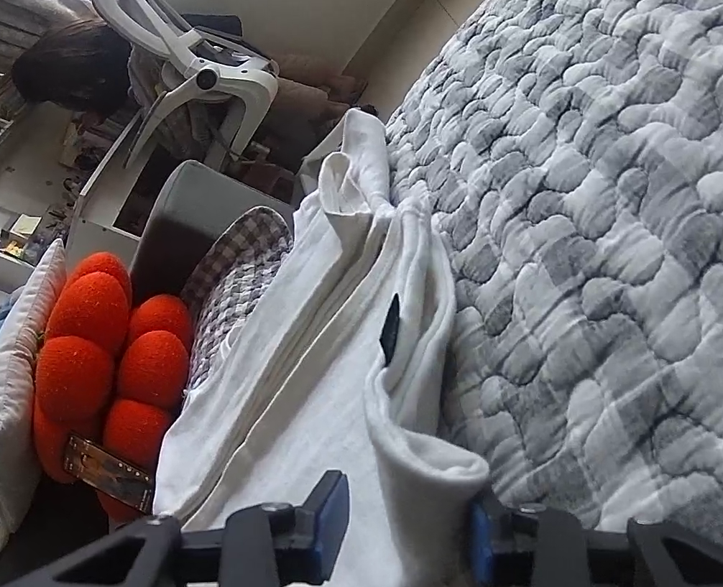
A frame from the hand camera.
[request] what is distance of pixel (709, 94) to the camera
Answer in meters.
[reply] 0.126 meters
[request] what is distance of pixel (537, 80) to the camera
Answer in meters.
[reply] 0.211 meters
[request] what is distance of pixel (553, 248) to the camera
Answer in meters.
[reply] 0.158 meters
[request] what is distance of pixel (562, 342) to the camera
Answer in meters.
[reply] 0.139 meters
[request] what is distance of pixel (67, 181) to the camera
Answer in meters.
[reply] 1.752 meters
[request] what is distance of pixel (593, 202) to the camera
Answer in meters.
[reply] 0.151 meters
